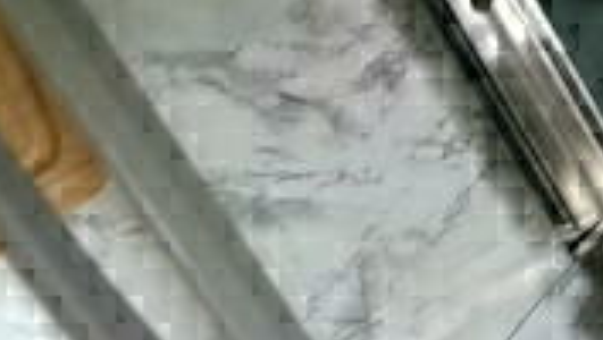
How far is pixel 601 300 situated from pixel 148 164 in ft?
0.792

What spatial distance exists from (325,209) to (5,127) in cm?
11.9

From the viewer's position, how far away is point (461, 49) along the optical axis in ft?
1.246

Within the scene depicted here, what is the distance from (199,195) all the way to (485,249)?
0.548 ft

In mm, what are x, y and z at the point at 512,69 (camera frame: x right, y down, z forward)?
(77, -37, 381)

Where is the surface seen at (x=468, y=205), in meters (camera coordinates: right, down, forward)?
(0.066, 0.014, 0.414)

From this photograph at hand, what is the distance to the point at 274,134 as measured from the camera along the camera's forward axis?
1.247 feet

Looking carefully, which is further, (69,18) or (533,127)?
(533,127)

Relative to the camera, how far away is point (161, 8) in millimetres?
369

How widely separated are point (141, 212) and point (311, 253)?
0.395ft

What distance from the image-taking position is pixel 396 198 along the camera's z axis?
39.9cm

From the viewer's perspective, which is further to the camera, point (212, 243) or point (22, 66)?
point (22, 66)

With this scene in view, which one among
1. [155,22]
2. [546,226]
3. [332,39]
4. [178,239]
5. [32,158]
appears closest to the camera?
[178,239]

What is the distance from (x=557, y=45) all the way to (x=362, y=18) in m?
0.075

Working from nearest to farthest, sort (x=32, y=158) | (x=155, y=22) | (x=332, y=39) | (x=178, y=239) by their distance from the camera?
(x=178, y=239), (x=32, y=158), (x=155, y=22), (x=332, y=39)

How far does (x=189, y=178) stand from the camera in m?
0.284

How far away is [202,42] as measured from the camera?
373 mm

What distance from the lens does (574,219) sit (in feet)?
1.288

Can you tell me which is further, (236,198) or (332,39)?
(332,39)

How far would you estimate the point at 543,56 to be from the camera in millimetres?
382

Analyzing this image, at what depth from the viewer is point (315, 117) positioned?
38.9 cm

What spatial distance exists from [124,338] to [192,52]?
10.9cm

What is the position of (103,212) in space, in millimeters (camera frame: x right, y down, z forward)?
(-62, 14, 348)
